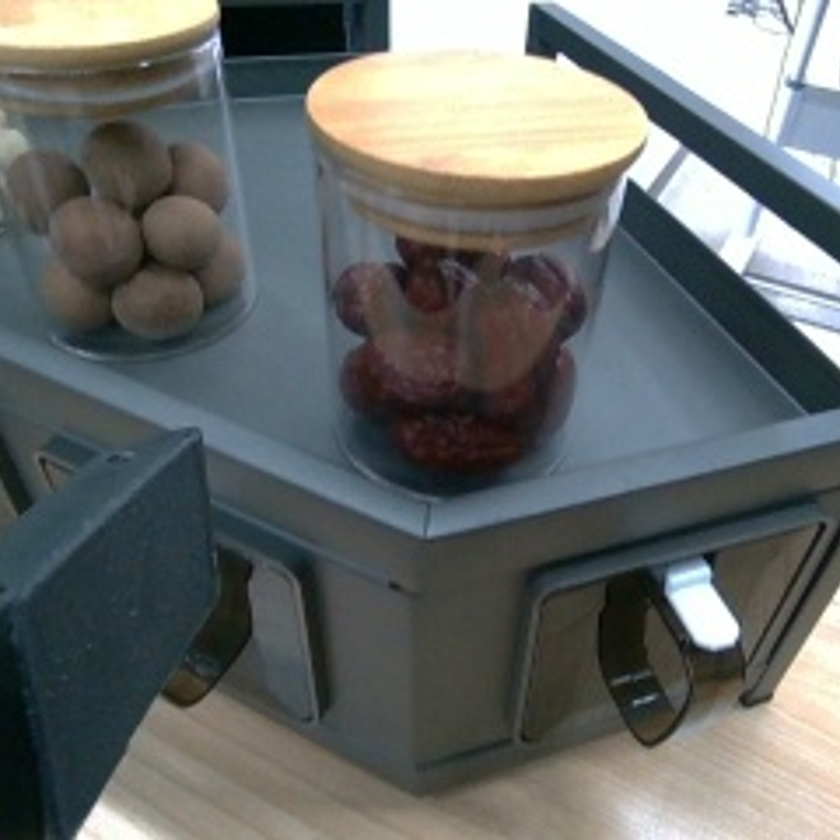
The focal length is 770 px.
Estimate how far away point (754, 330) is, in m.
0.212
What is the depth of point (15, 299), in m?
0.210
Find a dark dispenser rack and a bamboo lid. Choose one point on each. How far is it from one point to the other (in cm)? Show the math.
Dark dispenser rack: at (411, 603), depth ≈ 14.7 cm
Bamboo lid: at (477, 131), depth ≈ 12.8 cm
Difference across the image ≈ 8.5 cm
Depth difference = 14.7 - 12.8 = 1.9 cm
Total distance = √(difference across the image² + depth difference²) = √(8.5² + 1.9²) = 8.7 cm
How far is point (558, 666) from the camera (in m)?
0.177
